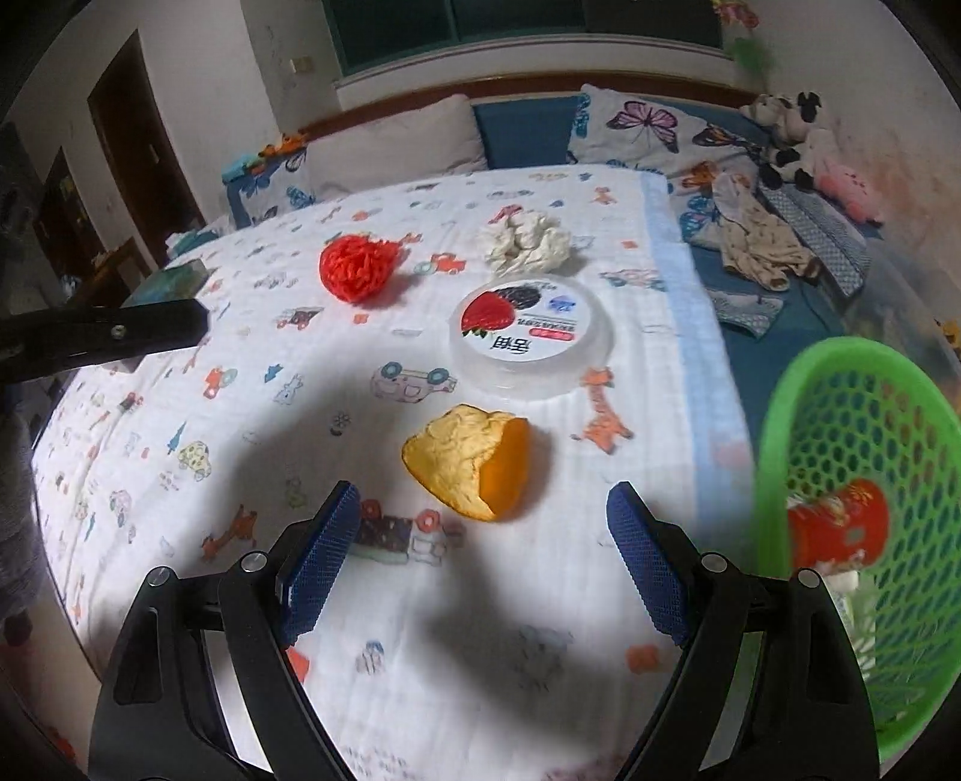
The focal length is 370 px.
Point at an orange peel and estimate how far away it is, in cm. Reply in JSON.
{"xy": [472, 466], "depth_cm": 13.9}
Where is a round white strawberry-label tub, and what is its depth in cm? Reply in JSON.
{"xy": [532, 340], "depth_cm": 19.2}
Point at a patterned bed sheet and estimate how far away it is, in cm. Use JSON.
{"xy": [181, 421], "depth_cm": 23.2}
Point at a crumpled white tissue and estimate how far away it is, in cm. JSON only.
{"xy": [529, 241], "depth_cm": 23.4}
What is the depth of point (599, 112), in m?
0.812
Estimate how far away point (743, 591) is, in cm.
5.6
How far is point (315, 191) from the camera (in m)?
1.072
